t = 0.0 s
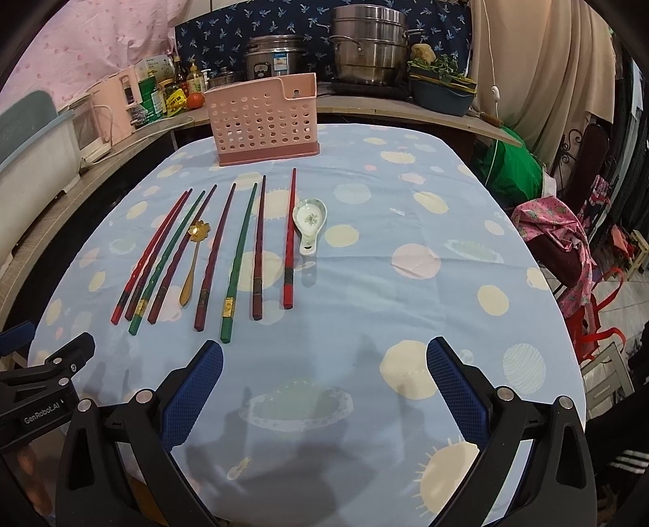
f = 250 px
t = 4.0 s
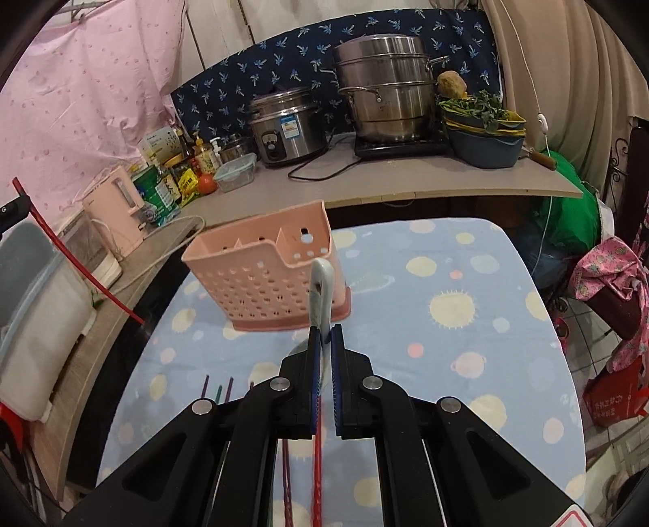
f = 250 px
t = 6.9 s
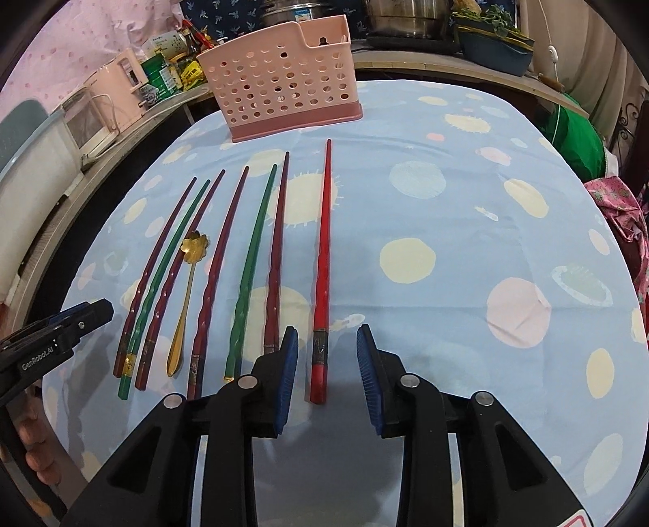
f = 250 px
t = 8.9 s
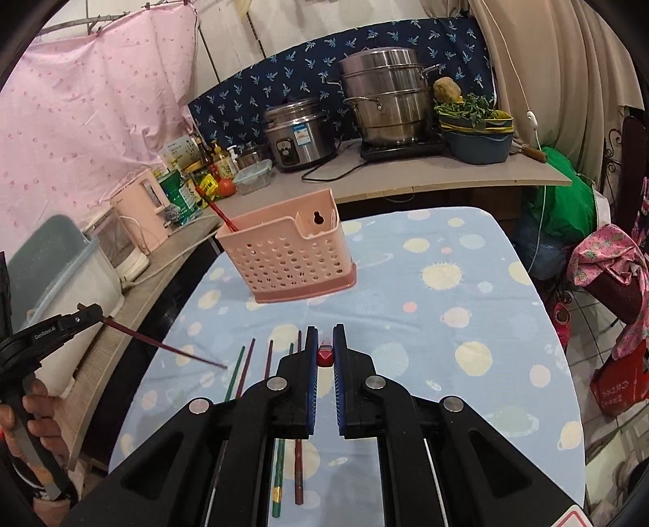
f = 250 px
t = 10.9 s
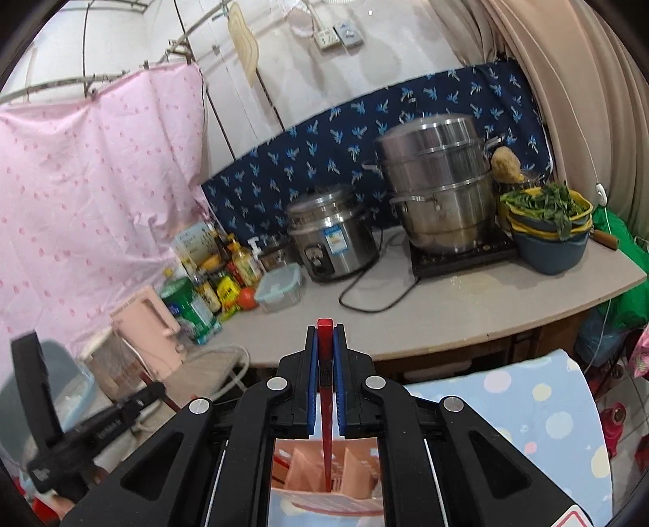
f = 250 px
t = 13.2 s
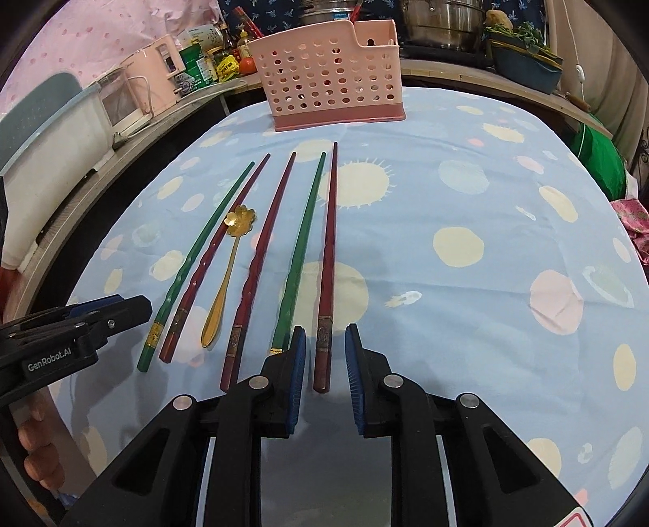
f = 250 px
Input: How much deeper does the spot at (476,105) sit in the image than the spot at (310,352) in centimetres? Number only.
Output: 17.2
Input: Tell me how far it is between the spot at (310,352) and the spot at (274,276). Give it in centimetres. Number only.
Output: 5.7
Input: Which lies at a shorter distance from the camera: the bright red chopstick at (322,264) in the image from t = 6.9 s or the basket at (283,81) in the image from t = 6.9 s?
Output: bright red chopstick
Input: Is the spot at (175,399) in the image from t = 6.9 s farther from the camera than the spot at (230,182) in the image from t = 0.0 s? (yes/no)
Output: No.
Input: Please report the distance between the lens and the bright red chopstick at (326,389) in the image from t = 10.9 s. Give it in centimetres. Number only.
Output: 11.5
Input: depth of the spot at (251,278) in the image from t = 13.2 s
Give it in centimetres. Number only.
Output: 16.0
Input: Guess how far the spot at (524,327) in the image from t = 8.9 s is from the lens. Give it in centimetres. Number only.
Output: 24.1
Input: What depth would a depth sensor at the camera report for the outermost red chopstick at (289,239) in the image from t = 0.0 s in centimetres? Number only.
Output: 25.1
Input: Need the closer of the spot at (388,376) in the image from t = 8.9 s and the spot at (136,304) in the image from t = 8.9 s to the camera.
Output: spot at (388,376) in the image from t = 8.9 s
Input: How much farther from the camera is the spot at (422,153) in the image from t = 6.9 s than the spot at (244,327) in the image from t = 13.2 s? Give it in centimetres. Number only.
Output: 6.5
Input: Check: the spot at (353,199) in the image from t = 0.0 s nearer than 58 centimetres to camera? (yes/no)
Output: Yes.
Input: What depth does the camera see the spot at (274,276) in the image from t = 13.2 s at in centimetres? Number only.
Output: 16.1
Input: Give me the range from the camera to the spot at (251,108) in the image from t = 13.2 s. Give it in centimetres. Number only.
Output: 44.8
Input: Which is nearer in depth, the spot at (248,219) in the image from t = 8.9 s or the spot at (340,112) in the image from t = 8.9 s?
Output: spot at (248,219) in the image from t = 8.9 s
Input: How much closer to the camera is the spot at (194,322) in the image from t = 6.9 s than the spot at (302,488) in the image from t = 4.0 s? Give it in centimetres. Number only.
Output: 2.7
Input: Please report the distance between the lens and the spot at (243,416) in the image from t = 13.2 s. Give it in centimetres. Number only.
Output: 6.0
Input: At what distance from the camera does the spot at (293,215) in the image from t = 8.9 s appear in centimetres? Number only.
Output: 38.6
